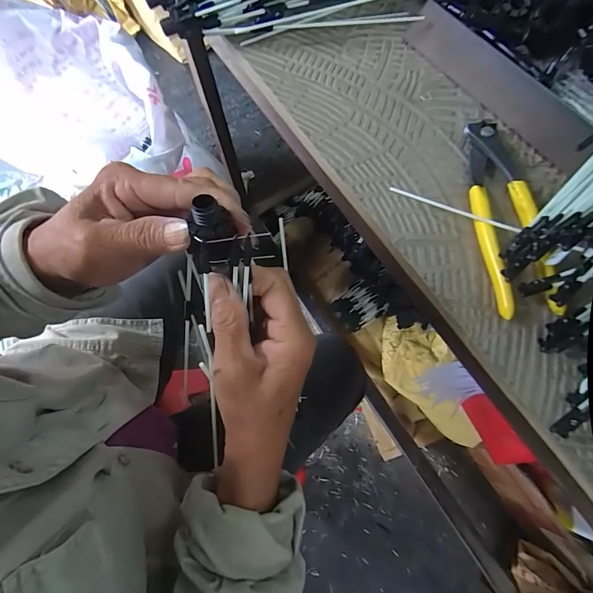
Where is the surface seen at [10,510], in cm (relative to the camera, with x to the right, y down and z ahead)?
(-14.3, 10.7, 18.2)

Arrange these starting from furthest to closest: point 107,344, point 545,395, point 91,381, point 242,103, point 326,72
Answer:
point 242,103 > point 107,344 > point 91,381 > point 326,72 > point 545,395

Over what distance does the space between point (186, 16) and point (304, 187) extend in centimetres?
80.1

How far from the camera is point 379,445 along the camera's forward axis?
981mm

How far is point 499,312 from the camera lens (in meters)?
0.257

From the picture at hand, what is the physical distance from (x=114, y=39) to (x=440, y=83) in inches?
24.42

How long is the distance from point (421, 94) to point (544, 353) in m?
0.238

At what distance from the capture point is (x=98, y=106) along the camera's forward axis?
0.899 m

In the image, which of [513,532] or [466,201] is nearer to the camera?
[466,201]

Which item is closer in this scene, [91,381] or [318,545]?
[91,381]

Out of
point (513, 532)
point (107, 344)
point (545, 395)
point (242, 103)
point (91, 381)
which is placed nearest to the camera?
point (545, 395)

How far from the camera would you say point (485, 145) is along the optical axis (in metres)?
0.294

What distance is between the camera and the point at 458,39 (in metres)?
0.319

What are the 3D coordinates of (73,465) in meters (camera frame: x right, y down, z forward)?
(-0.137, 0.104, 0.223)

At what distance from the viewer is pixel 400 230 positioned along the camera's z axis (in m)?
0.281

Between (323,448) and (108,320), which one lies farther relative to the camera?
(323,448)

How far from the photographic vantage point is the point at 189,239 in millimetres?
191

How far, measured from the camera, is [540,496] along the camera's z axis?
751 mm

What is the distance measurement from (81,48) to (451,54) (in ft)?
2.341

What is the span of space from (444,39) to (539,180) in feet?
0.507

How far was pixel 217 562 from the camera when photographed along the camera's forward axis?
21.8 cm

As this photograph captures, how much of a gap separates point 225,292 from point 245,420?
7.3 centimetres

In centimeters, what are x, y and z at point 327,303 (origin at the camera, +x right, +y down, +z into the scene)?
(8.3, 1.8, 97.2)
